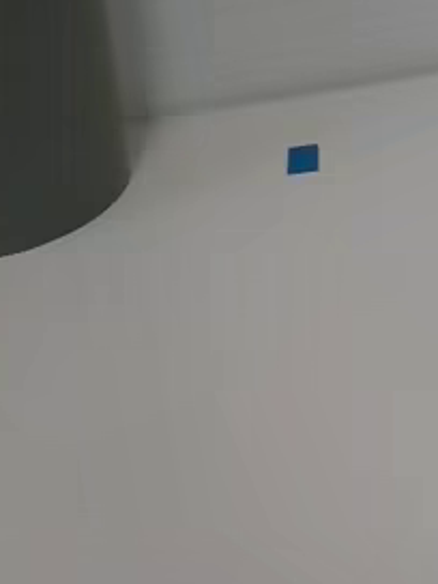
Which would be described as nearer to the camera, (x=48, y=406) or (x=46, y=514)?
(x=46, y=514)

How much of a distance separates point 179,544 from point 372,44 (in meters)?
0.427

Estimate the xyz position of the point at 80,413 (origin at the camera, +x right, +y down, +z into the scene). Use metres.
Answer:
(-0.060, 0.053, 0.364)

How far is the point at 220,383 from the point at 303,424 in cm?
4.7

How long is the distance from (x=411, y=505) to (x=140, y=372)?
0.465 feet

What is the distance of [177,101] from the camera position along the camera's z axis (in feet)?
2.095

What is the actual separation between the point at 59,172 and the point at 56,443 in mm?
193

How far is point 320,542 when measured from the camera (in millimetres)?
283

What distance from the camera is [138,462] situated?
13.02 inches

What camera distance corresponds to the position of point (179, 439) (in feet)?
1.113

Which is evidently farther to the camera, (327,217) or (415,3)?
(415,3)

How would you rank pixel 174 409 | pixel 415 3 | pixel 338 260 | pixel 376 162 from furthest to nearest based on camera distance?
pixel 415 3
pixel 376 162
pixel 338 260
pixel 174 409

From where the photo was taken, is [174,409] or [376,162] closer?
[174,409]

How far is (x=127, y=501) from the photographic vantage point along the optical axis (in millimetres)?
314

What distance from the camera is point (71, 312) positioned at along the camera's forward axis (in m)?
0.435

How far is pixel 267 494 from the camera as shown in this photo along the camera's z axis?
12.03 inches

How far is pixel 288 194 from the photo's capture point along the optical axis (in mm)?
502

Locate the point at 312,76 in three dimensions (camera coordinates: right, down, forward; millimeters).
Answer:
(65, -151, 624)

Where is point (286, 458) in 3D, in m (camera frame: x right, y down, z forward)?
(0.026, 0.064, 0.320)

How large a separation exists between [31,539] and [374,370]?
0.156 metres

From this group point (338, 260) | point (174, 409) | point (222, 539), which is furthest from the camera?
point (338, 260)

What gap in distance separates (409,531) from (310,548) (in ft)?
0.110

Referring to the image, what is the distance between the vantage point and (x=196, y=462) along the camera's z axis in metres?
0.325
